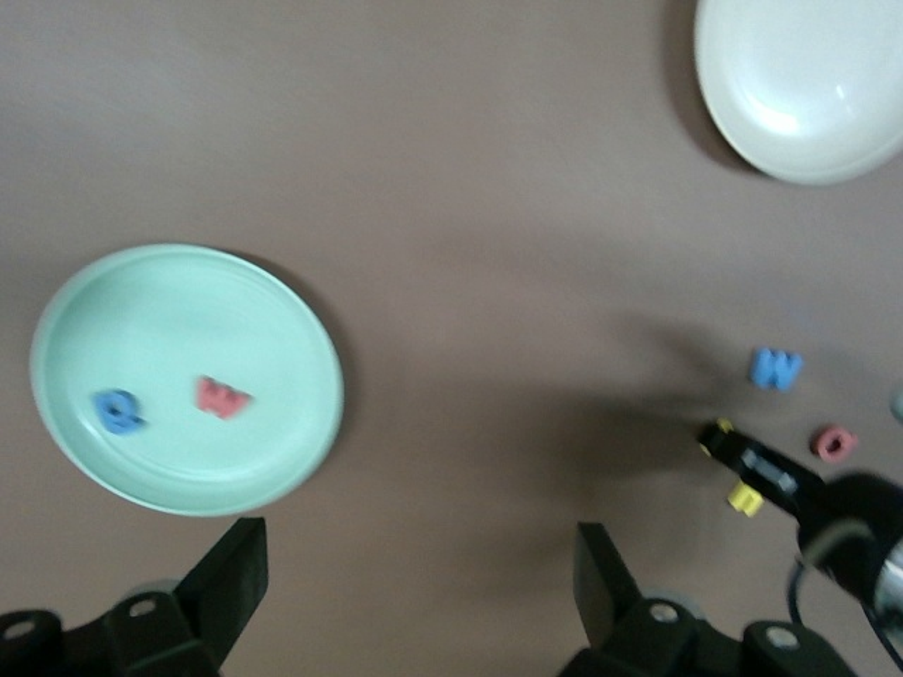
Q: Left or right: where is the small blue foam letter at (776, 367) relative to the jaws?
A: right
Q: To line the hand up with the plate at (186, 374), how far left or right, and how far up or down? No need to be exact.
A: 185 mm to the left / 20 mm up
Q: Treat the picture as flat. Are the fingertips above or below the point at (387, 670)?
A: above
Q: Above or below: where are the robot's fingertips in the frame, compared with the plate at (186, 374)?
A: below
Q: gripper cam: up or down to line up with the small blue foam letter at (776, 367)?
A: up
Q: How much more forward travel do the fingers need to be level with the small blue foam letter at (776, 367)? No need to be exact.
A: 296 mm
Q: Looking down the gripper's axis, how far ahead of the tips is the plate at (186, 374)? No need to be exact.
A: 232 mm
